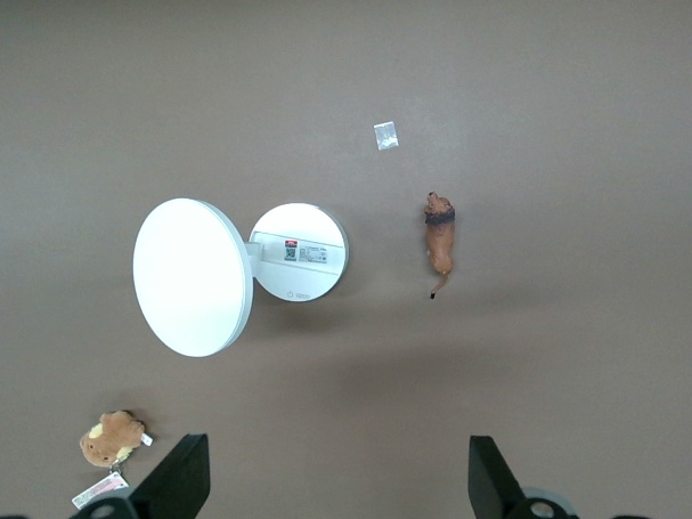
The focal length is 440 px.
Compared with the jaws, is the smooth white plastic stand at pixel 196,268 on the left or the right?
left
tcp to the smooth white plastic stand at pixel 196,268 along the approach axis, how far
approx. 6.2 inches
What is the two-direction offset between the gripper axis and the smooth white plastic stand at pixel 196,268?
4.5 inches to the left / 2.2 inches up
